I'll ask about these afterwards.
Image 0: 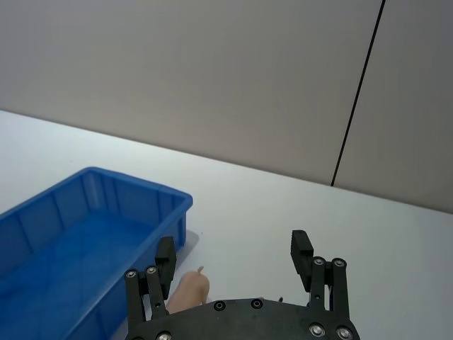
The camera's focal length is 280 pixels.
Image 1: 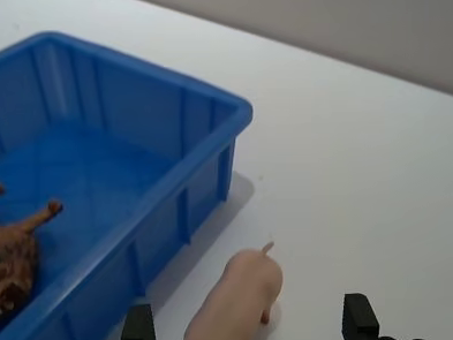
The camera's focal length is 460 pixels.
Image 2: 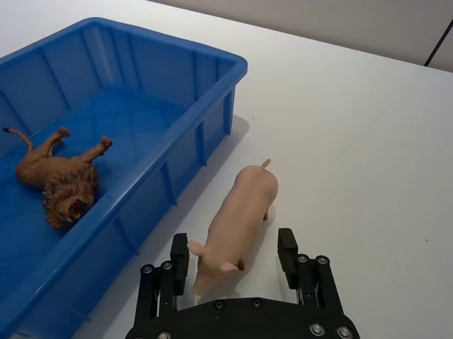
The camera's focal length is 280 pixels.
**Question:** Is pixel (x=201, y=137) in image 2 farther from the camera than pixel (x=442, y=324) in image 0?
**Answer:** no

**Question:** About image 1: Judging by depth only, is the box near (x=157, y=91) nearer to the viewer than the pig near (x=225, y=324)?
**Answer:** no

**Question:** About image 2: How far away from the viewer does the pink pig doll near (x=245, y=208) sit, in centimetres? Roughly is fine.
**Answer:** 16

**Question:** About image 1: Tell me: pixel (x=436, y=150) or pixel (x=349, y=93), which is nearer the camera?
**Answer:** pixel (x=436, y=150)

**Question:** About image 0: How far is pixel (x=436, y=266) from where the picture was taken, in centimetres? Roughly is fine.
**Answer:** 36

